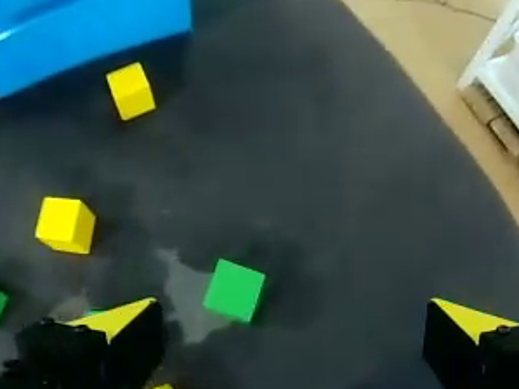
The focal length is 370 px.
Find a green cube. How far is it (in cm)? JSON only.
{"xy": [235, 287], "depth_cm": 20.3}
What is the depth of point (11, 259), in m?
0.206
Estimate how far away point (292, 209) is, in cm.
26.2
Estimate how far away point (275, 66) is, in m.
0.325
